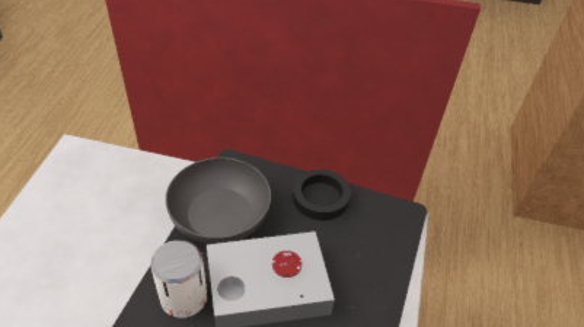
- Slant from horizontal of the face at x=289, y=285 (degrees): 1
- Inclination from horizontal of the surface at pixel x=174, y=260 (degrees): 0
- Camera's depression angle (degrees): 46
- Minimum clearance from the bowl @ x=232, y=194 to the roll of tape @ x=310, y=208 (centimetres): 4.9
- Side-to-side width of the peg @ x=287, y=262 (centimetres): 4.7
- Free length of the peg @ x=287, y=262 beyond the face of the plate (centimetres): 0.6
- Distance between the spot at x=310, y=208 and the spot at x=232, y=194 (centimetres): 15.0
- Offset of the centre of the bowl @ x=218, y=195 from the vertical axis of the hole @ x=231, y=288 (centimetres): 18.3
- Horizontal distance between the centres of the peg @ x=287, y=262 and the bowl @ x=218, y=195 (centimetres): 17.9
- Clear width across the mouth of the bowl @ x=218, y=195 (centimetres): 17.7
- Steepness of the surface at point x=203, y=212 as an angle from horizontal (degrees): 0
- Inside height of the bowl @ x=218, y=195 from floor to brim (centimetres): 4.9
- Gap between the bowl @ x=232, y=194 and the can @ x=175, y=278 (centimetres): 4.9
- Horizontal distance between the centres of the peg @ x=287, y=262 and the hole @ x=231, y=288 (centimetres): 9.5
